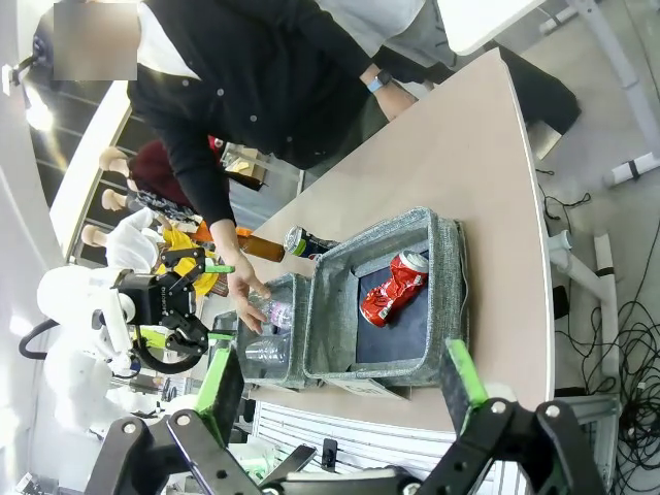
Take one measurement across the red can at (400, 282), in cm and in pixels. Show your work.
Physical span ≈ 12.7 cm
Edge pixels: (371, 322), (421, 255)
Span in pixels = √((421 - 371)² + (322 - 255)²) = 84 px
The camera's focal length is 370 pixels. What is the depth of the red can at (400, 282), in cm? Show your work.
Distance = focal length × physical span / span in pixels = 370 × 12.7 / 84 = 55.9 cm
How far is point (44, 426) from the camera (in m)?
3.913
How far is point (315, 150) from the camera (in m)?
0.988
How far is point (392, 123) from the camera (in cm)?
75.4
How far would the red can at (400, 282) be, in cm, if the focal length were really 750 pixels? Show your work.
Distance = focal length × physical span / span in pixels = 750 × 12.7 / 84 = 113.4 cm
